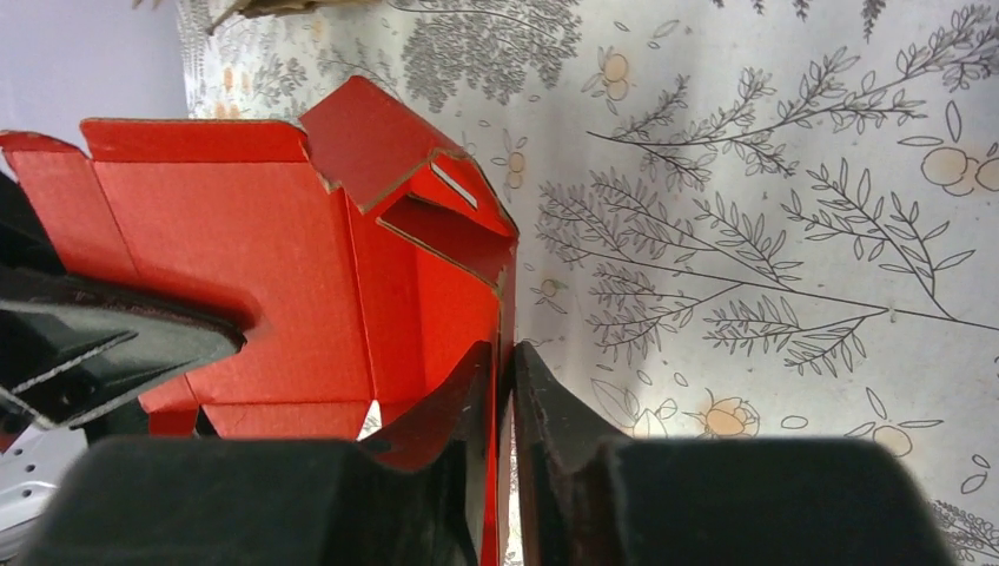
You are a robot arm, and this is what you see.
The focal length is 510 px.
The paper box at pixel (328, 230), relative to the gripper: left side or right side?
left
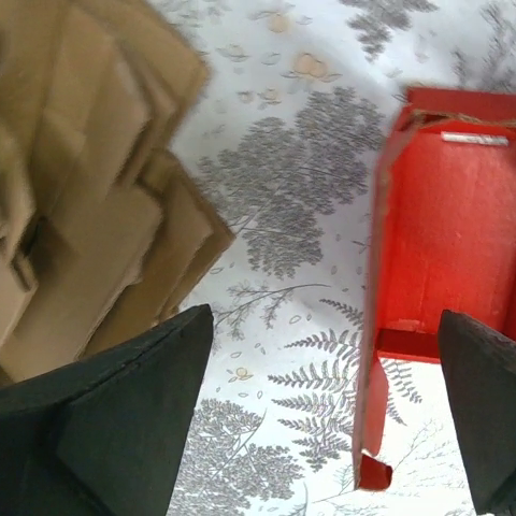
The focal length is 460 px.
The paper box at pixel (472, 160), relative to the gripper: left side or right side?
right
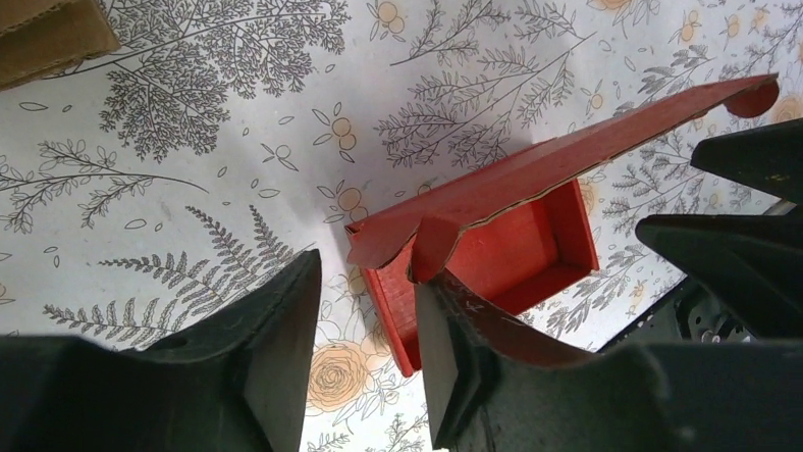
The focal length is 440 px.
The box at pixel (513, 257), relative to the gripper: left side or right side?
right
